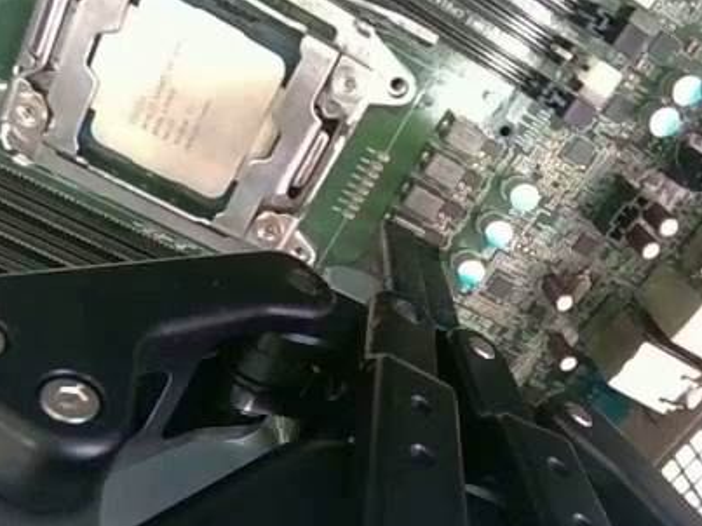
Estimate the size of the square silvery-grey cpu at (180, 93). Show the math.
Real size ~ 4.3 cm
Endpoints: (100, 47), (253, 135)
Apparent size = sqrt((253 - 100)**2 + (135 - 47)**2) = 177 px
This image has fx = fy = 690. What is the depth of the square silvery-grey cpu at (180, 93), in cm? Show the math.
Depth = focal length * real size / apparent size = 690 * 4.3 / 177 = 16.8 cm
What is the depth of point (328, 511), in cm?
7.8
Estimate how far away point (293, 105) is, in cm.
18.0
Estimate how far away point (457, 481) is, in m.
0.081
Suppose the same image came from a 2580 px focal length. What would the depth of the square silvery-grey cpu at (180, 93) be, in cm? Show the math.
Depth = focal length * real size / apparent size = 2580 * 4.3 / 177 = 62.7 cm
